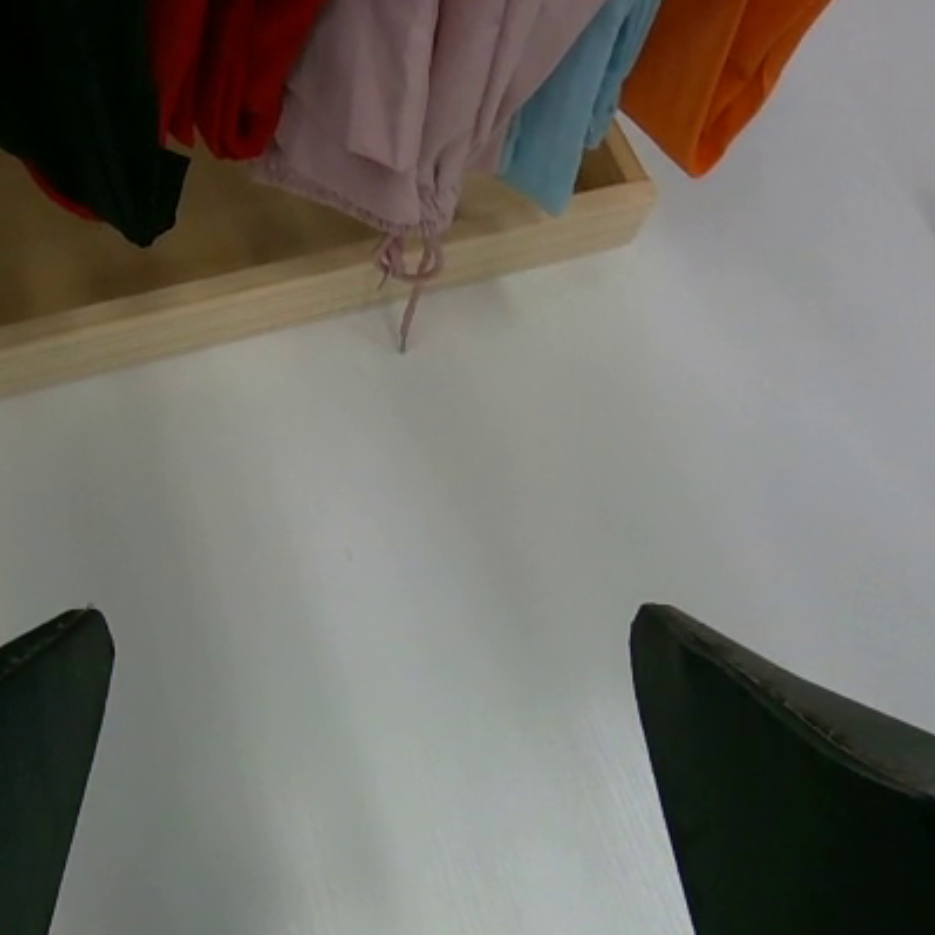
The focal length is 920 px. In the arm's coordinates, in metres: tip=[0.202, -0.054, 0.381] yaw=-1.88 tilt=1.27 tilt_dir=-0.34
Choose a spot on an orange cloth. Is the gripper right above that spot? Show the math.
Orange cloth: at (736, 12)
Where the gripper would land: (305, 817)
Gap right in the picture ≈ 0.171 m
Gap up in the picture ≈ 0.310 m
Picture right, in the arm's axes = (cos(yaw), sin(yaw)) = (cos(-1.88), sin(-1.88)) = (-0.304, -0.953)
Picture up, in the arm's axes = (-sin(yaw), cos(yaw)) = (0.953, -0.304)
Move = gap right × picture right + gap up × picture up = 0.171 × (-0.304, -0.953) + 0.310 × (0.953, -0.304) = (0.243, -0.257) m
New position = tip + move = (0.202, -0.054) + (0.243, -0.257) = (0.445, -0.311) m
Distance to move = √(0.243² + (-0.257)²) = 0.354 m
Lined up (within 0.02 m)? 0.354 ≥ 0.02, so no
